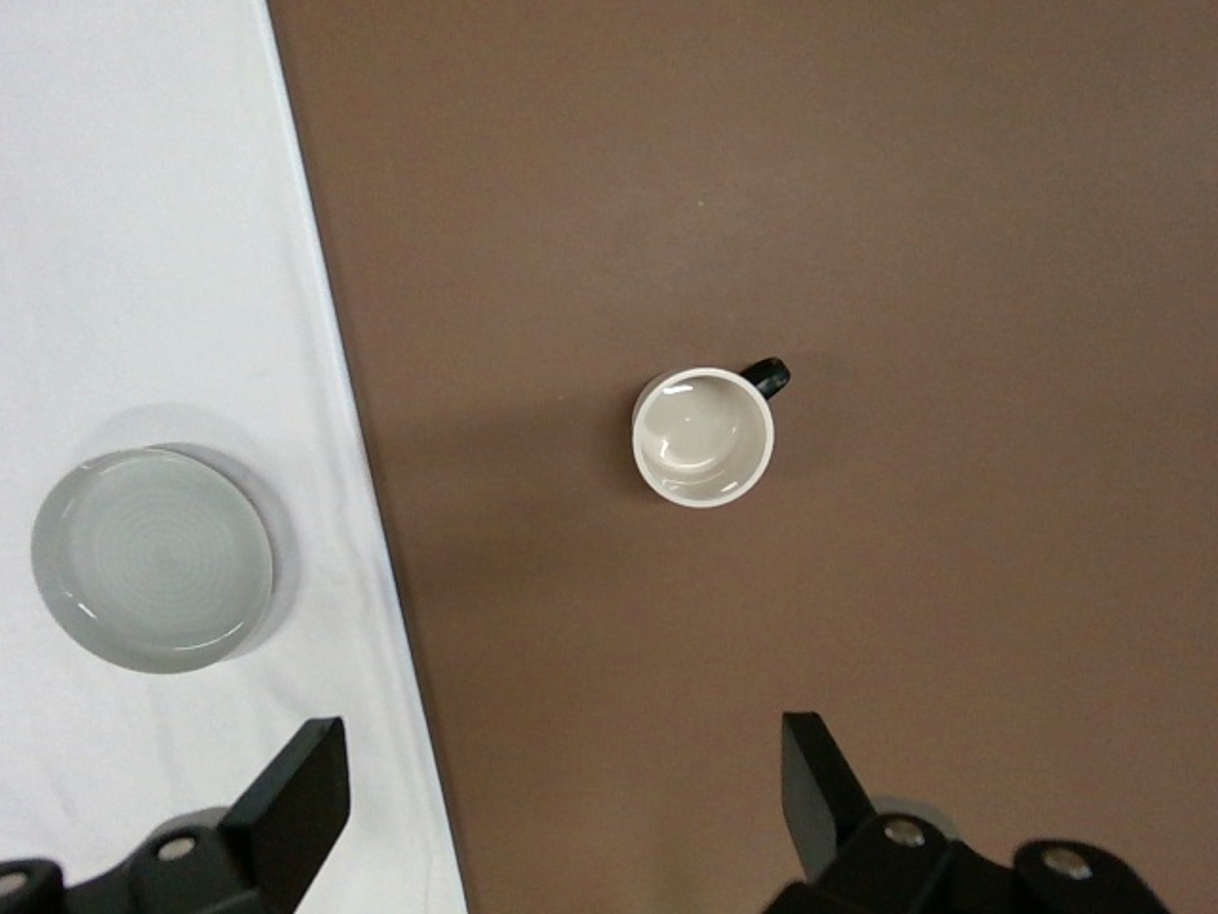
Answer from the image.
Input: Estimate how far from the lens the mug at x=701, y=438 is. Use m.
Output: About 0.577 meters from the camera.
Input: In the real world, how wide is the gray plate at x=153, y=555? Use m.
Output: Close to 0.194 meters.
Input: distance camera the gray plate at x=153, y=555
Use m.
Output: Its depth is about 0.575 meters.
